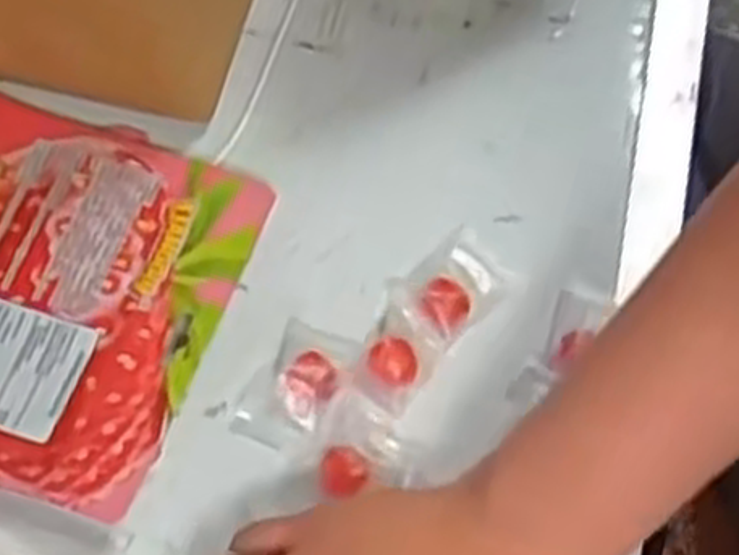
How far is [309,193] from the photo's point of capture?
545mm

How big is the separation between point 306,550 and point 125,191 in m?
0.180

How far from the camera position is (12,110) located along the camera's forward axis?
55.9cm

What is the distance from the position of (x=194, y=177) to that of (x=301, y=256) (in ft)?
0.189

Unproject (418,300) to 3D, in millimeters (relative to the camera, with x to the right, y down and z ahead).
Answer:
(20, 9, 521)

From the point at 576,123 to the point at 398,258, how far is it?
4.13 inches

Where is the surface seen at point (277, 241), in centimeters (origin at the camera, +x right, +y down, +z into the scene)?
(-3.9, -1.5, 53.6)

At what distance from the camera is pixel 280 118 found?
0.564 meters

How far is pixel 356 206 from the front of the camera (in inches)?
21.41

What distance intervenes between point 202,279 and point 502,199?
13.5 cm

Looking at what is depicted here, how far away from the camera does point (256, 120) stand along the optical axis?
0.563 m

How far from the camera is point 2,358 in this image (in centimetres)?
51.8

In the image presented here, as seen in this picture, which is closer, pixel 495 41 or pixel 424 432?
pixel 424 432

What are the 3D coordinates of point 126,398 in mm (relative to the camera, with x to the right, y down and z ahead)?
(-96, 48, 499)

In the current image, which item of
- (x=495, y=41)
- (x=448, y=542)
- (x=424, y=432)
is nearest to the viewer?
(x=448, y=542)

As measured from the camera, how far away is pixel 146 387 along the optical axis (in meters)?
0.501

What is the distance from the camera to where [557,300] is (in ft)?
1.723

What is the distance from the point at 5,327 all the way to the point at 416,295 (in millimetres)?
170

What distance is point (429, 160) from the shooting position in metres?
0.556

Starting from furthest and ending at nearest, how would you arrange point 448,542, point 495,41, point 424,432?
1. point 495,41
2. point 424,432
3. point 448,542

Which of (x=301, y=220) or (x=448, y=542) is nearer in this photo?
(x=448, y=542)

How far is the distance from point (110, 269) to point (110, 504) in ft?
0.326
